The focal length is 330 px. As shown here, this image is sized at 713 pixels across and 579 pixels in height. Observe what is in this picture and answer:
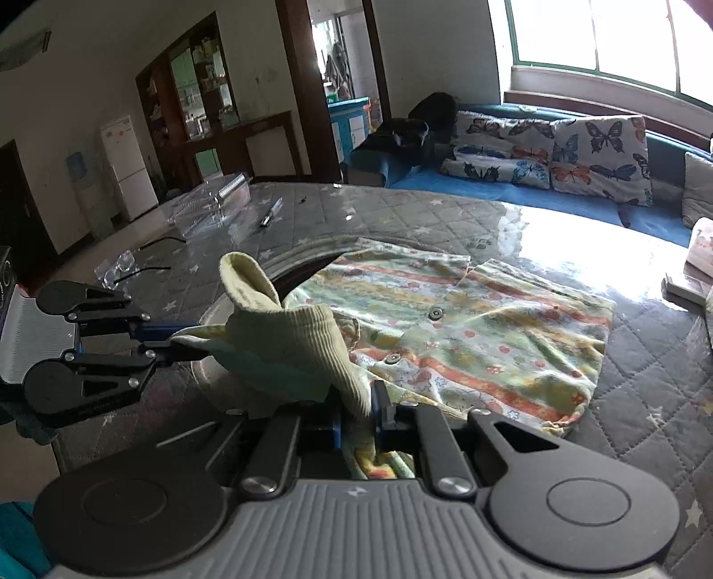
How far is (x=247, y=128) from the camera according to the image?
2.482 meters

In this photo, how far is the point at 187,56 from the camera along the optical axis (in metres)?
2.773

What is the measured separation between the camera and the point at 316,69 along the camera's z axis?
2.244m

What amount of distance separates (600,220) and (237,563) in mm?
1555

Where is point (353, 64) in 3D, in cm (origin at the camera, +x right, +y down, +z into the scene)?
(-7.2, -326.6, 350.9)

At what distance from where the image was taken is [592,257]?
1.190 feet

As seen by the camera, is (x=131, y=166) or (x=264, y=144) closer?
(x=264, y=144)

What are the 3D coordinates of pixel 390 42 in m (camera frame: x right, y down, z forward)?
(0.212, -1.789, 1.667)

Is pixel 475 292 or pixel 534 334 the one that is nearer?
pixel 534 334

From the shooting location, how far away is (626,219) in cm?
108.9

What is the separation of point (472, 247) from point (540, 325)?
0.169 m

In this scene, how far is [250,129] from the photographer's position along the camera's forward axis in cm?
248.9

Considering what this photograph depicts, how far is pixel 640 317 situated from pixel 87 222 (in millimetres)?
5187

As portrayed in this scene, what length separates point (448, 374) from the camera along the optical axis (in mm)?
262

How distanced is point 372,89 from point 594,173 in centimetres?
342.7

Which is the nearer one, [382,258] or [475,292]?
[475,292]

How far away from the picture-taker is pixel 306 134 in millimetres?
2581

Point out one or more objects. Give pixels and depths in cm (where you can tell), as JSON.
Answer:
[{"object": "shirt", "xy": [481, 321], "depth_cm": 30.2}, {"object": "quilted table", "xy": [646, 374]}]
